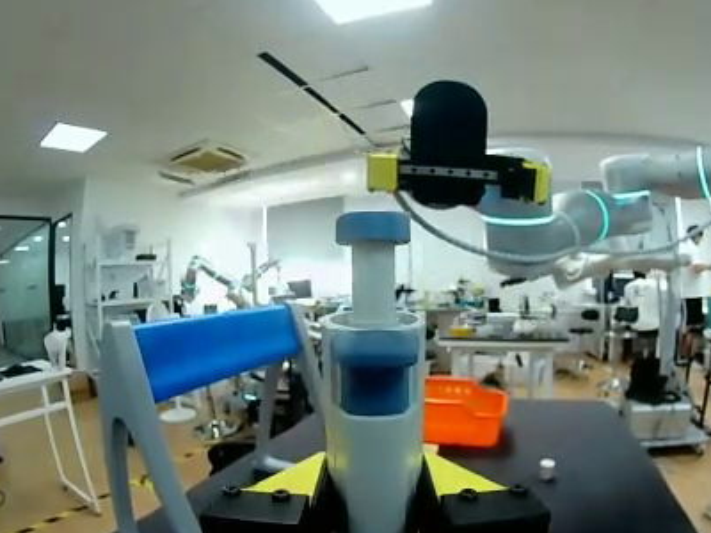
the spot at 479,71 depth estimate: 8 feet
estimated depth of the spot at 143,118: 9 feet
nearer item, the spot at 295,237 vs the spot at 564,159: the spot at 564,159
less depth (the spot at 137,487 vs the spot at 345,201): the spot at 137,487
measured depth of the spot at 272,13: 6 feet
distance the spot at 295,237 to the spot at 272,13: 16 feet
